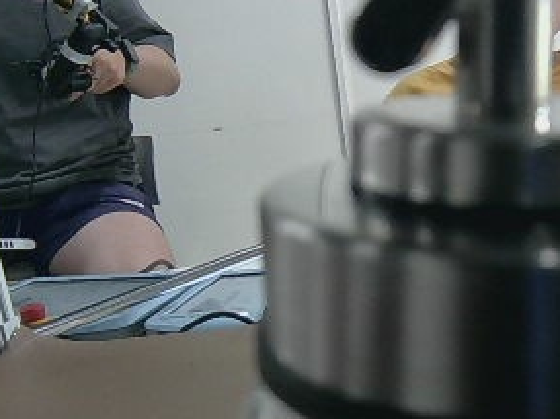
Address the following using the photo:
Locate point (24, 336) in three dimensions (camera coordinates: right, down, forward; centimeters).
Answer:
(-19.7, 10.0, 73.1)

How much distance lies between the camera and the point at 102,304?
1053 mm

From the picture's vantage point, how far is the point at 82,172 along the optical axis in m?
1.754

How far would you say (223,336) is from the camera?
69.2 centimetres

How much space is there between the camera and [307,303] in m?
0.340

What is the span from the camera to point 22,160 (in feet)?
5.629

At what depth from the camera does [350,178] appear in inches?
14.88

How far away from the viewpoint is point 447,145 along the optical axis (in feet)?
1.104

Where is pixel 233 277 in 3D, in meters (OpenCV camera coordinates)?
(-0.060, 0.088, 1.180)

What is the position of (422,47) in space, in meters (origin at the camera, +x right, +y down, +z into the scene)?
(0.047, -0.054, 0.304)

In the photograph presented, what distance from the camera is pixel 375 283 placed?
312 millimetres

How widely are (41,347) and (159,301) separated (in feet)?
1.217

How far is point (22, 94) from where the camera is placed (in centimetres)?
172.7
